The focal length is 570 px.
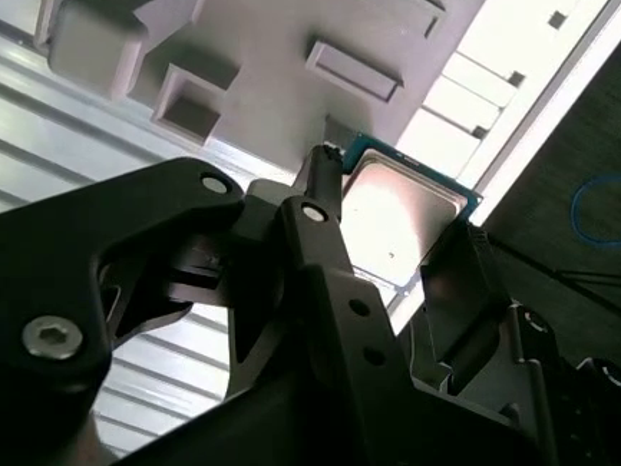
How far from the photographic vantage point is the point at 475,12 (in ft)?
1.05

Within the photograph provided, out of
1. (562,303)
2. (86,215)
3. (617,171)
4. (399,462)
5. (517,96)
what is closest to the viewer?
(399,462)

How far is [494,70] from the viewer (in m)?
0.34

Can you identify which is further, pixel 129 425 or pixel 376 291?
pixel 129 425

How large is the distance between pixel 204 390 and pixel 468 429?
18.03 inches

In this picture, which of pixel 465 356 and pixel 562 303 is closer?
pixel 465 356

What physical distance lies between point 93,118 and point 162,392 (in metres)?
0.25

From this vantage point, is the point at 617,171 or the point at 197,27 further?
the point at 617,171

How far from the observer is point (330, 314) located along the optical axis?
83 mm

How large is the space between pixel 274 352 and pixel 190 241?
25 mm

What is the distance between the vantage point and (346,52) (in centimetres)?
33.4

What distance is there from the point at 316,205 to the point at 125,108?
0.30 m

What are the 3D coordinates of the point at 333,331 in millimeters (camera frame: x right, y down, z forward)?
(3, 14, 81)

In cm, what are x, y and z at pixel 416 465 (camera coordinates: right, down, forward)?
(1.3, 2.7, 6.5)

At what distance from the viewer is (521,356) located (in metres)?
0.10

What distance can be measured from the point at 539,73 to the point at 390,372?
1.039ft

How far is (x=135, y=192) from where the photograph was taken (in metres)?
0.10

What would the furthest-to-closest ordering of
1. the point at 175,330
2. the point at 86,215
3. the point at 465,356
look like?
the point at 175,330, the point at 465,356, the point at 86,215

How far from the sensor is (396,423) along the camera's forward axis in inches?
2.74

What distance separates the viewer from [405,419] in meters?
0.07

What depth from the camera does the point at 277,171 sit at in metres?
0.39

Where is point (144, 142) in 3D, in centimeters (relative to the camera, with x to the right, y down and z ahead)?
(-11.1, -6.0, 38.9)
